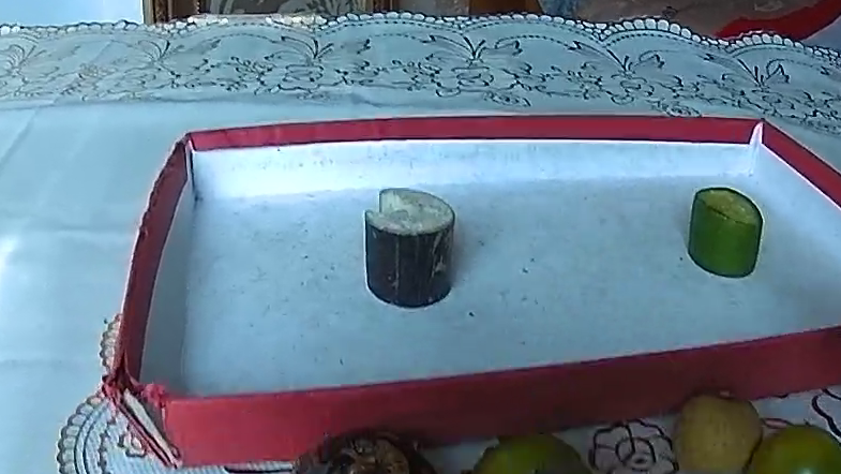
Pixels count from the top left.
Q: Would denying that the dark cylinder at [409, 260] is to the left of the green cylinder at [725, 231] be a mistake?
1. yes
2. no
A: 1
Q: Turned a quarter turn counterclockwise, would the yellow fruit at [718, 431] sit above the dark cylinder at [409, 260] in the picture?
1. no
2. yes
A: 2
